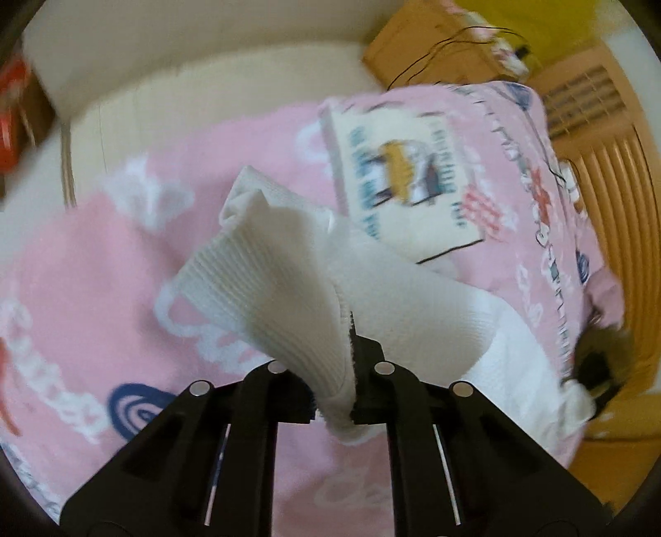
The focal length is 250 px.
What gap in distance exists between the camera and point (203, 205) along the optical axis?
178 mm

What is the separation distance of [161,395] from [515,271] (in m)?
0.467

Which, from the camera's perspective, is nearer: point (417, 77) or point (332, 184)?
point (332, 184)

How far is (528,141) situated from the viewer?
472mm

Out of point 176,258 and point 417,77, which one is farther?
point 417,77

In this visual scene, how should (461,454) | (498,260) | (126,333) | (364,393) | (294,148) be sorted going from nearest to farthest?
(461,454) → (364,393) → (126,333) → (294,148) → (498,260)

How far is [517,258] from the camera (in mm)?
334

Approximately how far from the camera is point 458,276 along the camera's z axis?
26.5 cm

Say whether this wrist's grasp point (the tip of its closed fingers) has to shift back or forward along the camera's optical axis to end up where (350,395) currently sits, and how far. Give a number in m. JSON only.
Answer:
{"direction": "back", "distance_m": 0.059}

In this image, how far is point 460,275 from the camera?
0.267 meters

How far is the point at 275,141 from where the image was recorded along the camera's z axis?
21.0 cm

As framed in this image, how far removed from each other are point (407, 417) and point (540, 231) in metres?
0.554

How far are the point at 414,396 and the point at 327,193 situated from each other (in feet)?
0.608

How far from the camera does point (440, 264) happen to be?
0.837 feet

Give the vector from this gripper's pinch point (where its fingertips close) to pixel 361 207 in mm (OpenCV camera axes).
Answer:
(28, -81, 98)

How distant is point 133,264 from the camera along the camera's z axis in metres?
0.148

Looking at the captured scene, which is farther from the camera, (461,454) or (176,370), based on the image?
(176,370)

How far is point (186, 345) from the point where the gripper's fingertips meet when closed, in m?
0.111

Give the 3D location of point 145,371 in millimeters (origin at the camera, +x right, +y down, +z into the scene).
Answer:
(-138, 84, 137)

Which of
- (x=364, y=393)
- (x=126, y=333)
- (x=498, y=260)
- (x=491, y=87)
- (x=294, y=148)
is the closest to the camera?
(x=364, y=393)

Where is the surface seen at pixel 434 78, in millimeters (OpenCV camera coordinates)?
(343, -599, 641)

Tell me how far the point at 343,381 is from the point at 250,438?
0.036 m

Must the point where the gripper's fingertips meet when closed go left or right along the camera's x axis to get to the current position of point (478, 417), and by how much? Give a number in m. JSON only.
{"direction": "right", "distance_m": 0.040}

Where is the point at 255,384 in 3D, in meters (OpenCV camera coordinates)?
(-0.023, 0.038, 0.068)

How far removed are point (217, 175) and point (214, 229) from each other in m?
0.046

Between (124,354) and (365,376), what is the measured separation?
178 mm

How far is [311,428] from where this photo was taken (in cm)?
17.5
